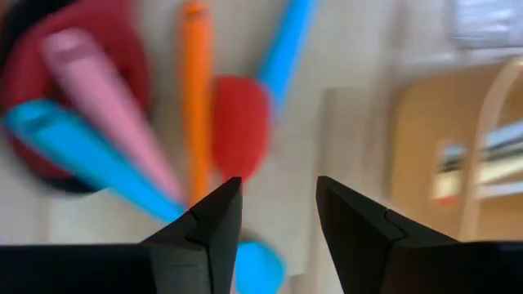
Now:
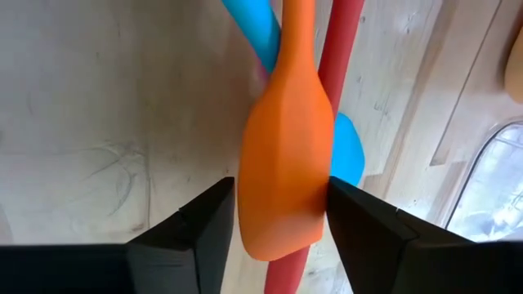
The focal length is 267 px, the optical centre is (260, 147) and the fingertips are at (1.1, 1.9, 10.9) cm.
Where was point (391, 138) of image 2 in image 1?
[304, 248]
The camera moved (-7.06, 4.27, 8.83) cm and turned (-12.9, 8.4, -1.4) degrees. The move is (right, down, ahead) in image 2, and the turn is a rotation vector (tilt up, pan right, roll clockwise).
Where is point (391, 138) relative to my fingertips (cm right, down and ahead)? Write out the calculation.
Same point in image 1: (304, 248)
Lens distortion: small
With the camera's turn undone = (304, 248) rotated by (12.9, -8.4, 1.4) degrees = (261, 183)
Parallax in x = 261 - 391 = -130 px
Pixels from centre = 261 - 260 = 1 px
Depth = (focal length · move right - pixels from centre · move ahead) / parallax = (267 · (-7.06) - 1 · 8.83) / (-130) = (-1885.02 - 8.83) / (-130) = -1893.85 / (-130) = 14.6 cm
Right of the camera = (x - centre x) · depth / focal length = (391 - 260) · 14.6 / 267 = 7.2 cm
Down from the camera = (y - centre y) · depth / focal length = (138 - 147) · 14.6 / 267 = -0.5 cm
Offset = (right, down, depth) - fingertips = (7.2, -0.5, 14.6) - (1.1, 1.9, 10.9) = (6.1, -2.4, 3.7) cm
Between the fingers? no
